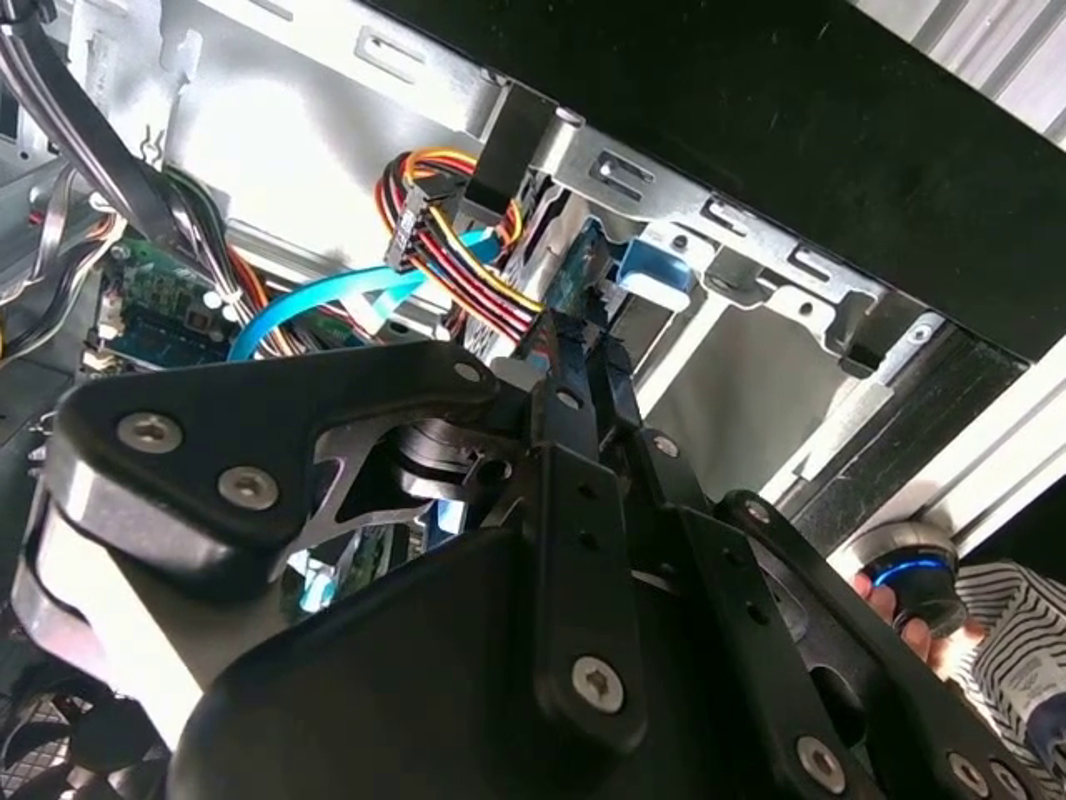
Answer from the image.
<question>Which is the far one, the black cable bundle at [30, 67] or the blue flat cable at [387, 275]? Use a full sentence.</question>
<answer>Of the black cable bundle at [30, 67] and the blue flat cable at [387, 275], the camera is farther from the blue flat cable.</answer>
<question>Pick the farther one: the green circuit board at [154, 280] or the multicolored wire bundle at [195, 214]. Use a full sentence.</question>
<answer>Of the green circuit board at [154, 280] and the multicolored wire bundle at [195, 214], the one farther from the camera is the green circuit board.</answer>
